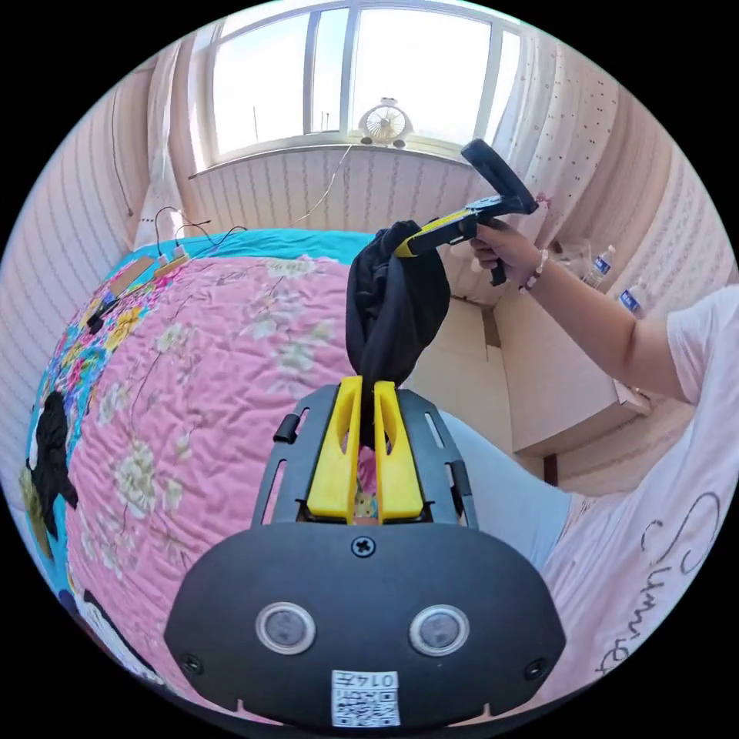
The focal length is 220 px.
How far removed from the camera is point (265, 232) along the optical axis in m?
0.838

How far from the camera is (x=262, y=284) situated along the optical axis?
65.6cm

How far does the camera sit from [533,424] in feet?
3.297

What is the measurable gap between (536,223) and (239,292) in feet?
5.092

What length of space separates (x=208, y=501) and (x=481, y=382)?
1.500 meters

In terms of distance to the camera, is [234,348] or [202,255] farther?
[202,255]

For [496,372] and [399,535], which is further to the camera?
[496,372]

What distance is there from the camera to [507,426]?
1.207m

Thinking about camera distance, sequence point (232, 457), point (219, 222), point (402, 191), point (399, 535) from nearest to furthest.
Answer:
point (399, 535) < point (232, 457) < point (402, 191) < point (219, 222)

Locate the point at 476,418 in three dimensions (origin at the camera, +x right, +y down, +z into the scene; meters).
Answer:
(0.648, 0.259, 1.227)

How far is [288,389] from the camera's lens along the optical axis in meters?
0.464

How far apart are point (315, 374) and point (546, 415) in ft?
3.794

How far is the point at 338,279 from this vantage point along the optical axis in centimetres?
67.4

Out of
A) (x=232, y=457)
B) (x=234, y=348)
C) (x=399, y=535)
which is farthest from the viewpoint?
(x=234, y=348)

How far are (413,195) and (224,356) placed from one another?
1.392 meters

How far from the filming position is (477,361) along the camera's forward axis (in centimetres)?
142.9

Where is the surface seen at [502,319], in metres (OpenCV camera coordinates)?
(1.053, -0.454, 1.526)

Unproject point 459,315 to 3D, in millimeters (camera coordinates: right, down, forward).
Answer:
(708, -487, 1629)

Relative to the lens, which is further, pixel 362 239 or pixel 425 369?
pixel 425 369

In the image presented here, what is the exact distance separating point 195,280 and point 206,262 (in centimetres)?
14.7

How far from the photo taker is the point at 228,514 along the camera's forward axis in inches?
12.51

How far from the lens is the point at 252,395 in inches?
17.61

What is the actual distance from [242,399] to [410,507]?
487 millimetres
